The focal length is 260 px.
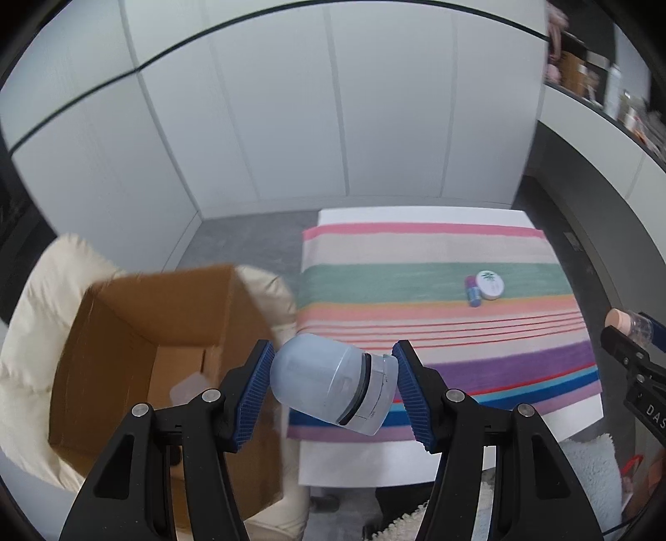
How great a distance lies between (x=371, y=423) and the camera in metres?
0.099

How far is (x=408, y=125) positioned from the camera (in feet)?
2.921

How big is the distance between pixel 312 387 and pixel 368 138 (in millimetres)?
1092

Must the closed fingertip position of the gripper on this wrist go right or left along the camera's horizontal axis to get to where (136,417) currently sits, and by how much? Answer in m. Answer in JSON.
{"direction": "left", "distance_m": 0.060}

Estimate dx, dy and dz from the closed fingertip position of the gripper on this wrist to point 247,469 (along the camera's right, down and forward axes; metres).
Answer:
(-0.086, 0.157, 0.069)

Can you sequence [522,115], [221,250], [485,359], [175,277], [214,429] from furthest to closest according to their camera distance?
[221,250] > [522,115] > [485,359] > [175,277] > [214,429]

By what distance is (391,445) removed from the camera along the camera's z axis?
0.925 feet

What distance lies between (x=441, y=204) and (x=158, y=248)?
1.438m

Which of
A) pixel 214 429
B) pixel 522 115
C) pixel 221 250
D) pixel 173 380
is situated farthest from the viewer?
pixel 221 250

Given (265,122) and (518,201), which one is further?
(518,201)

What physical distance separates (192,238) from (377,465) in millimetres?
1454

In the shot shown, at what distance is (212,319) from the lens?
13.72 inches

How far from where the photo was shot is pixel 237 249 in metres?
1.214

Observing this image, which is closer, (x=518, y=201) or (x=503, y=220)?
(x=503, y=220)

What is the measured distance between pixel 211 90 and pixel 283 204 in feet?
2.314

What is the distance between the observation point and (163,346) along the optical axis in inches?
17.20

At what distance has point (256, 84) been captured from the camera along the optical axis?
78.3cm

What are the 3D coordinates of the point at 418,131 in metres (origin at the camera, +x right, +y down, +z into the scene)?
(0.364, -0.627, 0.902)

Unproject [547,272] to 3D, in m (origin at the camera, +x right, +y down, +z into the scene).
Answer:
(0.460, -0.018, 0.407)

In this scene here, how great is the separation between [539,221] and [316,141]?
131.6 cm

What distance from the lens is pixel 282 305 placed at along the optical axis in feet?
1.409

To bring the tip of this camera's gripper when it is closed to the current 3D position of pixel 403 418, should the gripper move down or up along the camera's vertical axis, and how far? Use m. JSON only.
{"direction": "down", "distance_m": 0.151}

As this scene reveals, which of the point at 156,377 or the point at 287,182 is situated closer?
the point at 156,377

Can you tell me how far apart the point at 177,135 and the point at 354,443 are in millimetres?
1399

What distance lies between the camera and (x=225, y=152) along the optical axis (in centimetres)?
105.1

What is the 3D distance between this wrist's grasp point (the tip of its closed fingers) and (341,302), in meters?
0.293

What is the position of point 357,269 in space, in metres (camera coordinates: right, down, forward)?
(0.046, -0.020, 0.463)
